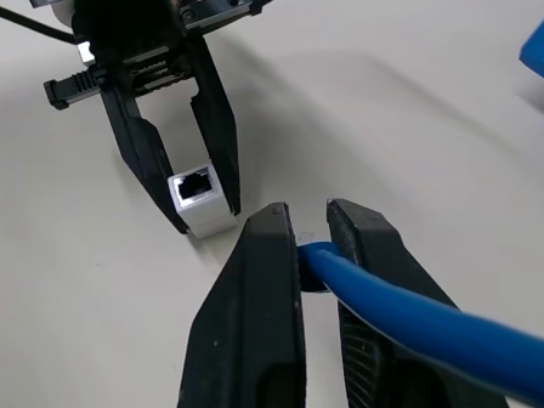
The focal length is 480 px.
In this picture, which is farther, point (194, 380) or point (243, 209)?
point (243, 209)

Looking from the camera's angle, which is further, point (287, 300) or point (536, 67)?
point (536, 67)

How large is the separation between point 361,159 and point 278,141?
0.151ft

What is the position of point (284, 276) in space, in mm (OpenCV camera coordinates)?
(2, 10, 69)

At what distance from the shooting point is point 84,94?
209 mm

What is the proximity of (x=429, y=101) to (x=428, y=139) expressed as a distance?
0.097 ft

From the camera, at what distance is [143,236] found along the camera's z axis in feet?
0.76

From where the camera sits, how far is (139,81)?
0.21m

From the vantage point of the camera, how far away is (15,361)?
20.4 cm

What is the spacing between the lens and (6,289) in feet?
0.75

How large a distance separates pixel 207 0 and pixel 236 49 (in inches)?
5.32

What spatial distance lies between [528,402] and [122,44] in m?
0.18

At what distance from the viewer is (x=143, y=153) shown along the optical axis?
7.70 inches

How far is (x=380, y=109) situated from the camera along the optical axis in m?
0.27

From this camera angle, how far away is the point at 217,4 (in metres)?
0.19

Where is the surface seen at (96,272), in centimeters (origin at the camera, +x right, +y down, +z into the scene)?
(-8.2, 3.2, 22.5)

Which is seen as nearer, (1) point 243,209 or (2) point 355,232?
(2) point 355,232
